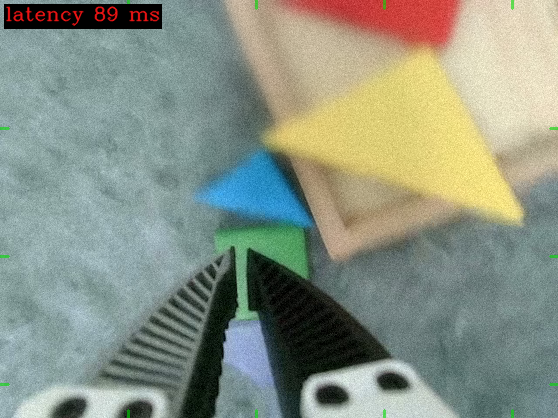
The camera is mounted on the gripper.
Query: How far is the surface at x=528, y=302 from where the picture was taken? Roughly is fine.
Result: 16 cm
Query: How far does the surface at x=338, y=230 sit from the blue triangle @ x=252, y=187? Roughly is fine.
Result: 4 cm
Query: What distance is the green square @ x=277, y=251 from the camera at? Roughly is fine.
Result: 15 cm
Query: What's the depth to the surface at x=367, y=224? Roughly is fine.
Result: 15 cm
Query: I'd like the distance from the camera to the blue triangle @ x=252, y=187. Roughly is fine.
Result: 15 cm
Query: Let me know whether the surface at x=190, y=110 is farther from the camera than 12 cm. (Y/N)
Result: Y
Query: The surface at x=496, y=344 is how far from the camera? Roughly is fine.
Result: 16 cm
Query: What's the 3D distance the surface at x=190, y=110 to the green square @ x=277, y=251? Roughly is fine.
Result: 7 cm
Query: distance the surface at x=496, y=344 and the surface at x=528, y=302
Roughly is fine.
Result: 2 cm
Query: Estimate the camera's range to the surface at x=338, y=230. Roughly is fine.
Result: 15 cm
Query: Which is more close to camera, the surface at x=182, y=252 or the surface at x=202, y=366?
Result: the surface at x=202, y=366
